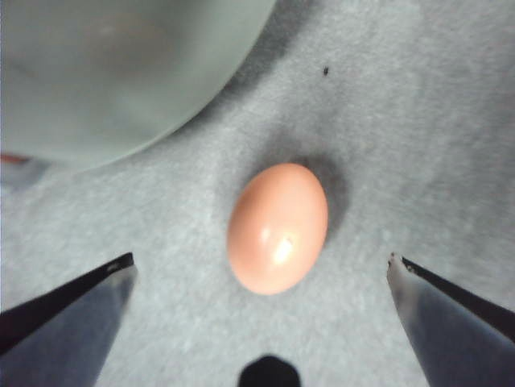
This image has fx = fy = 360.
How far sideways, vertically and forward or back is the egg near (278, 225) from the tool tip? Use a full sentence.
Getting the fingertips onto the egg near (278, 225) requires moving 6 millimetres right, 6 millimetres up and 19 millimetres forward.

